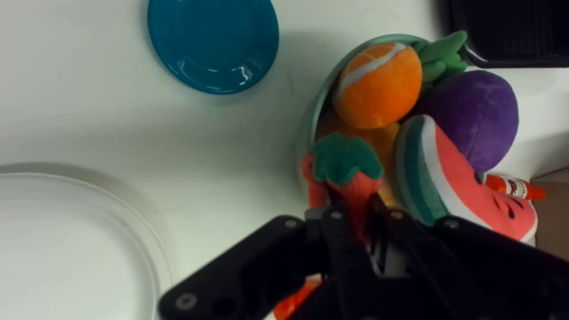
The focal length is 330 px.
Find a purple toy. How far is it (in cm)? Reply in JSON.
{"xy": [476, 118], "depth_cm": 21.0}
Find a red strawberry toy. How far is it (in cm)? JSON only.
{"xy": [348, 162], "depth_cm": 15.3}
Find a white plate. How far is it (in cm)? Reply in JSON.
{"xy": [84, 253], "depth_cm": 21.6}
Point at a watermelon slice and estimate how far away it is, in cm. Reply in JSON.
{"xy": [448, 174], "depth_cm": 18.5}
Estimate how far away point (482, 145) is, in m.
0.216
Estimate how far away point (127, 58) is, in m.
0.228
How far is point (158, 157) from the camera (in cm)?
23.7
